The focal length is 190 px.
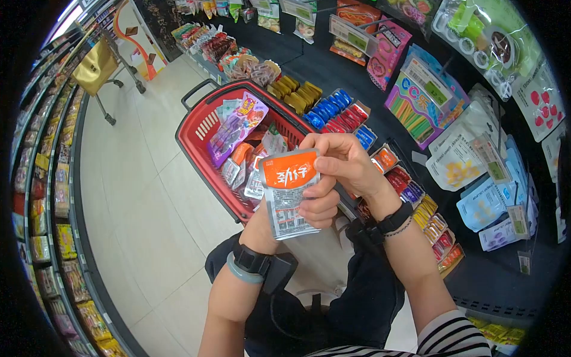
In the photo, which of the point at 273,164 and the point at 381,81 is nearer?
the point at 273,164

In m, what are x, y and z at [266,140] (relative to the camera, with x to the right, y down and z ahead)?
(-0.058, -0.115, 0.551)

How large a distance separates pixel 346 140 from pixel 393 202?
0.12m

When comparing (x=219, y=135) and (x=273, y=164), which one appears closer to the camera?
(x=273, y=164)

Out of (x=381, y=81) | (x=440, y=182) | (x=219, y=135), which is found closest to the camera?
(x=440, y=182)

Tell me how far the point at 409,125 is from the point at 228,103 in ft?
1.98

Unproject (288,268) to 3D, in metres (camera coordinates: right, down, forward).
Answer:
(0.003, 0.124, 0.234)

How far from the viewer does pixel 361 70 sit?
0.71 metres

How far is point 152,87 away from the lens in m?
1.07

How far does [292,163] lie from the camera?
0.20 metres

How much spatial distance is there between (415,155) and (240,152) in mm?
696

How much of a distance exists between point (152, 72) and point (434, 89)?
69.60 inches

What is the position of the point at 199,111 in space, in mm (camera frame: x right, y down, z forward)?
(-302, -233, 568)

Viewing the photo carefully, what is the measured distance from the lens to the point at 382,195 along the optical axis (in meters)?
0.24

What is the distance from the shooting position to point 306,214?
229 mm

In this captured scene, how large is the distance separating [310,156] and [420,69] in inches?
8.68

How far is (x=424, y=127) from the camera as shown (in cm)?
36.2

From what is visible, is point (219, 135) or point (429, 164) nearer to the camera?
point (429, 164)

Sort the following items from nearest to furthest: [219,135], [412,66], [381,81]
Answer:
[412,66]
[381,81]
[219,135]

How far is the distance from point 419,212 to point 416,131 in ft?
0.86

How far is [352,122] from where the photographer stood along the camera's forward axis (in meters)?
0.57

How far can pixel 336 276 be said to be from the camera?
71.9 cm

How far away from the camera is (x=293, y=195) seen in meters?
0.22
